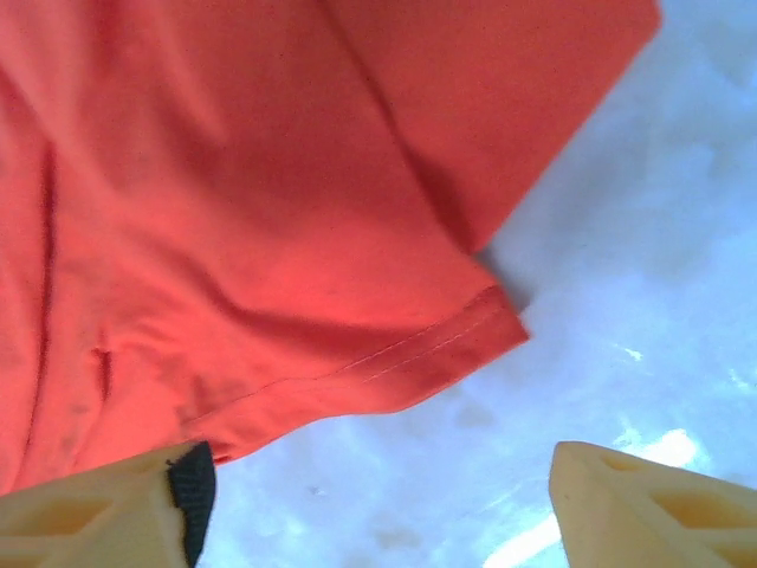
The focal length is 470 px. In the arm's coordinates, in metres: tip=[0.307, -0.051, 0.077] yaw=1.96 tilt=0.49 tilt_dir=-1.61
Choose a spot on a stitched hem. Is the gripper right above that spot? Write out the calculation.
Stitched hem: at (390, 368)
Spot straight below the gripper: (461, 361)
Gap right in the image: about -0.023 m
Gap up in the image: about -0.005 m
Image right, in the arm's axes = (cos(yaw), sin(yaw)) = (cos(1.96), sin(1.96)) = (-0.379, 0.925)
Image up, in the arm's axes = (-sin(yaw), cos(yaw)) = (-0.925, -0.379)
Move = gap right * image right + gap up * image up = -0.023 * (-0.379, 0.925) + (-0.005) * (-0.925, -0.379) = (0.013, -0.019) m
Goal = tip + move = (0.307, -0.051) + (0.013, -0.019) = (0.320, -0.070) m
Length of the move = sqrt(0.013^2 + (-0.019)^2) = 0.023 m
Lined up (within 0.02 m)? 0.023 >= 0.02, so no
